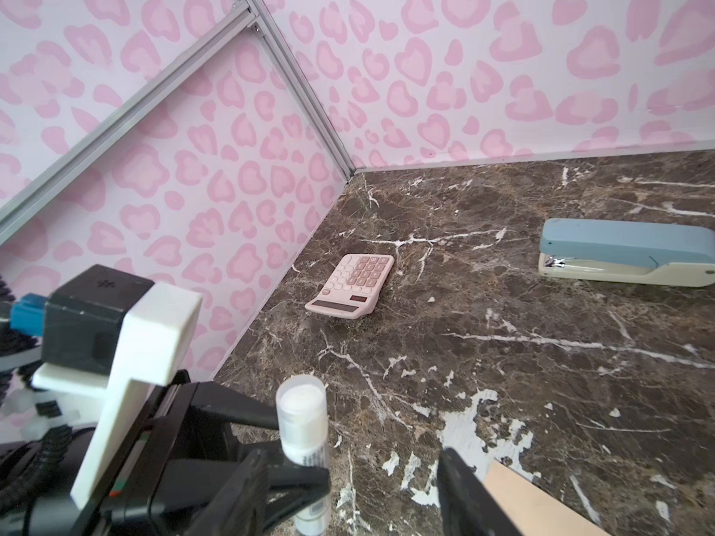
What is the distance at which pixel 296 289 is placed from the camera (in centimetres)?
64.4

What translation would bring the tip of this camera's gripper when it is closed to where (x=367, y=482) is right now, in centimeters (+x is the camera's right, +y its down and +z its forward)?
(1.5, 18.7, 26.2)

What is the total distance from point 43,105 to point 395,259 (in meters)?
0.600

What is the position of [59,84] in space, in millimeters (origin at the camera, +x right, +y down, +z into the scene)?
(-465, -268, 457)

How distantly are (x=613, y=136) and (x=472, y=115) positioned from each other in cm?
21.5

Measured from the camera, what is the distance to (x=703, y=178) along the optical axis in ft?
1.220

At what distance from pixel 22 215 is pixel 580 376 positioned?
2.457 feet

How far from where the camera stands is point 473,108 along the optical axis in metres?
0.551

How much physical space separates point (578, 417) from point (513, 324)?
0.110 metres

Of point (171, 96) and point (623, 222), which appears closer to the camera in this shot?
point (623, 222)

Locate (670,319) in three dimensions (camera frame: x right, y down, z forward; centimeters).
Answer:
(31.4, 4.8, 30.9)

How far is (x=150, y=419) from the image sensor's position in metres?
0.156

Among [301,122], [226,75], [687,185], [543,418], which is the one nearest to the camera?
[543,418]

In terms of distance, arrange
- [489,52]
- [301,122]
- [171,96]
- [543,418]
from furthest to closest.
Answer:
1. [301,122]
2. [171,96]
3. [489,52]
4. [543,418]

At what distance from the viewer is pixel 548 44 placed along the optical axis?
428mm

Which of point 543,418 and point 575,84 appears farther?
point 575,84

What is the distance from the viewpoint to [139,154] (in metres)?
0.540

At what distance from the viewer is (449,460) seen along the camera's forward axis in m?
0.082

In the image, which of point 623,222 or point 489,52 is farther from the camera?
point 489,52

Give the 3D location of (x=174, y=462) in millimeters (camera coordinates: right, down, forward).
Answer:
(-85, 84, 137)

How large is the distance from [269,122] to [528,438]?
2.389 feet

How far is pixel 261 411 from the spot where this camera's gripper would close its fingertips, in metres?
0.101

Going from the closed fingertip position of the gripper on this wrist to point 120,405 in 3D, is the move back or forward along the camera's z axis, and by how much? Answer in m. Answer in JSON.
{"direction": "forward", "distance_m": 0.023}

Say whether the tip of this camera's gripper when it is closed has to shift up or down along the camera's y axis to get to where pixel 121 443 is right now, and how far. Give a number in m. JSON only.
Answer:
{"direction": "down", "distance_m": 0.030}

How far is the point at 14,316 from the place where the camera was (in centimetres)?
11.6

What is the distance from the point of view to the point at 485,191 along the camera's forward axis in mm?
535

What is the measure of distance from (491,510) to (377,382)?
14.72 inches
